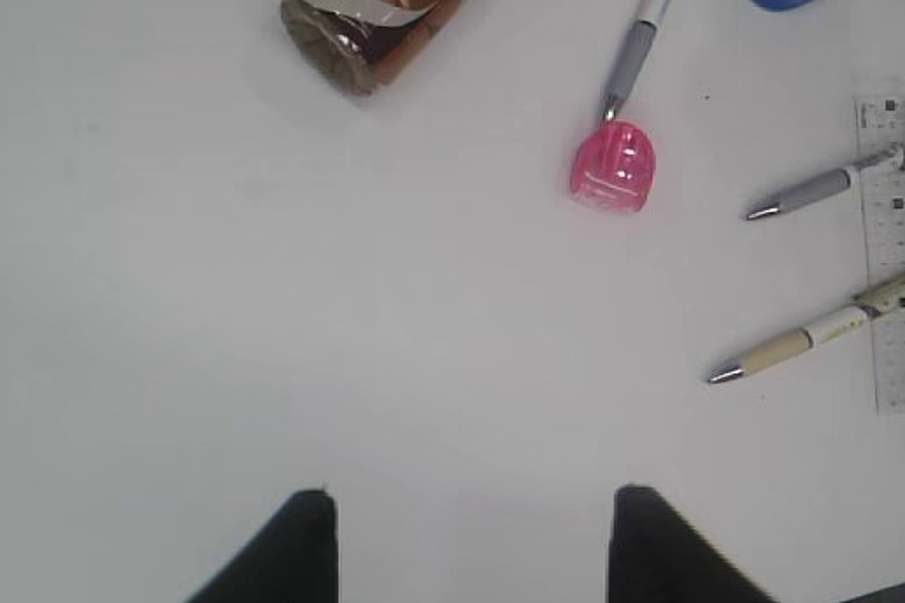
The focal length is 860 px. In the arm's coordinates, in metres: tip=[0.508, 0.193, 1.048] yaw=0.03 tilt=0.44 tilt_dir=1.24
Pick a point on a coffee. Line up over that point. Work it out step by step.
Coffee: pixel (390, 4)
Where the gripper would land: (365, 417)
Error right in the picture ≈ 0.005 m
Error up in the picture ≈ 0.171 m
Picture right, in the arm's axes = (cos(yaw), sin(yaw)) = (cos(0.03), sin(0.03)) = (1.000, 0.030)
Picture up, in the arm's axes = (-sin(yaw), cos(yaw)) = (-0.030, 1.000)
Move = error right × picture right + error up × picture up = 0.005 × (1.000, 0.030) + 0.171 × (-0.030, 1.000) = (0.000, 0.171) m
New position = tip + move = (0.508, 0.193) + (0.000, 0.171) = (0.508, 0.364) m
Length of the move = √(0.000² + 0.171²) = 0.171 m
Lined up to begin with (within 0.02 m)? 0.171 ≥ 0.02, so no
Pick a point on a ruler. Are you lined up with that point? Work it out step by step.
Ruler: pixel (895, 267)
Where the gripper would land: (365, 417)
Error right in the picture ≈ 0.269 m
Error up in the picture ≈ 0.076 m
Picture right, in the arm's axes = (cos(yaw), sin(yaw)) = (cos(0.03), sin(0.03)) = (1.000, 0.030)
Picture up, in the arm's axes = (-sin(yaw), cos(yaw)) = (-0.030, 1.000)
Move = error right × picture right + error up × picture up = 0.269 × (1.000, 0.030) + 0.076 × (-0.030, 1.000) = (0.267, 0.084) m
New position = tip + move = (0.508, 0.193) + (0.267, 0.084) = (0.775, 0.277) m
Length of the move = √(0.267² + 0.084²) = 0.280 m
Lined up (within 0.02 m)? 0.280 ≥ 0.02, so no
